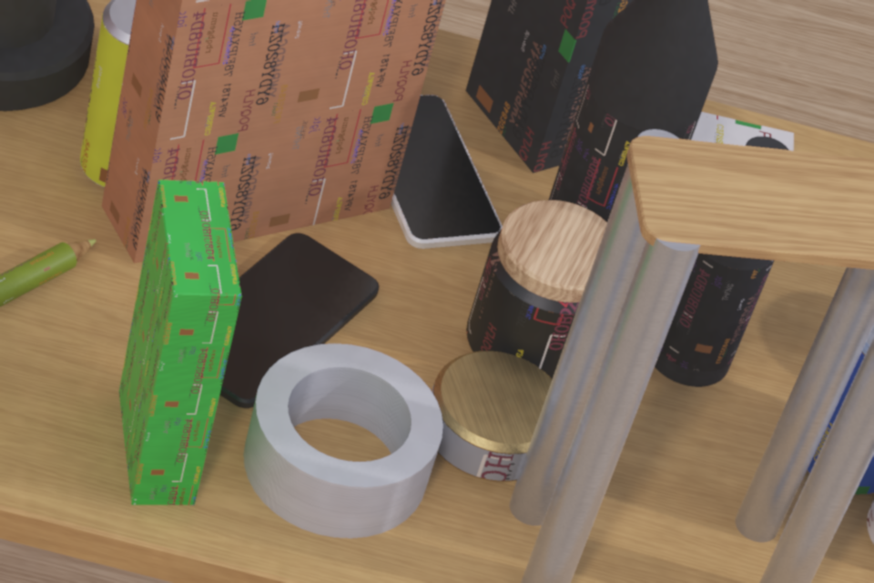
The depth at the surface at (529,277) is 1.70 meters.
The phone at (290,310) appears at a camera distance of 1.75 meters.
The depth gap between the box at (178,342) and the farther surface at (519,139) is 0.38 meters.
